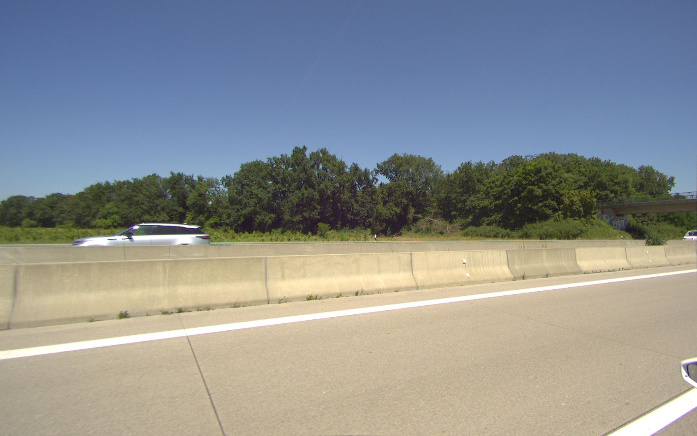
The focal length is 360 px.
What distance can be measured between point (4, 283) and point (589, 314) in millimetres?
8832

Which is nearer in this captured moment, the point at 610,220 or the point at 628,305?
the point at 628,305

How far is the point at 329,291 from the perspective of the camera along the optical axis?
7110 millimetres

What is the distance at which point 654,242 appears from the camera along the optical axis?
1529 cm

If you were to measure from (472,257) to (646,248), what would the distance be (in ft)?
34.4

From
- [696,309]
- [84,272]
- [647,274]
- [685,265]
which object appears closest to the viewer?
[84,272]

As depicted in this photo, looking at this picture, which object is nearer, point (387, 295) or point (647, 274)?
point (387, 295)

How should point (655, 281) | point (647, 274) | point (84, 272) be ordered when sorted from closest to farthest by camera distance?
point (84, 272), point (655, 281), point (647, 274)

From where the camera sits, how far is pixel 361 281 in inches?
299

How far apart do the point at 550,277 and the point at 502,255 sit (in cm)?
151

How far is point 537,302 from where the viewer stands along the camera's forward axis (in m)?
6.86

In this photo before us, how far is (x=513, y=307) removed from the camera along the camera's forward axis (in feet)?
21.1

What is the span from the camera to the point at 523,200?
68825 millimetres

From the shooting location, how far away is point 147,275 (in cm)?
574

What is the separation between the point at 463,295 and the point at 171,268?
547 centimetres

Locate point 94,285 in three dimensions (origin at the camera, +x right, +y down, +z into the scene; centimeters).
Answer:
(-385, 94, 537)

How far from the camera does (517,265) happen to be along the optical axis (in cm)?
1040

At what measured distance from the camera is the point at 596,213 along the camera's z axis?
66.9 m

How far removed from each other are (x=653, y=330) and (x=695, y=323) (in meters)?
1.00

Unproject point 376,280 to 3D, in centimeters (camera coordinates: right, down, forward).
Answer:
(55, 125, 780)

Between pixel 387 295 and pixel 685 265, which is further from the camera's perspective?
pixel 685 265

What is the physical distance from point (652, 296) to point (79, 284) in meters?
10.7

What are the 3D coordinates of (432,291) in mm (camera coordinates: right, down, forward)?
(1751, 1464, 7706)
